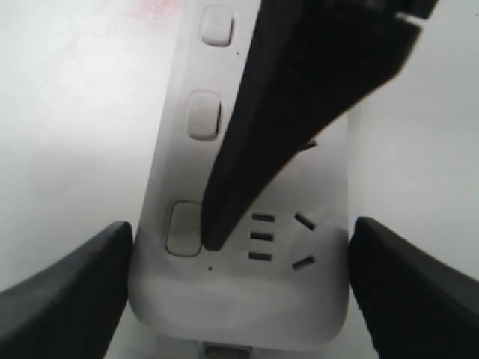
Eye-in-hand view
What planar nudge makes the fingers point straight at the power strip at (247, 298)? I need it in centimeters.

0.1cm to the right and 0.3cm down

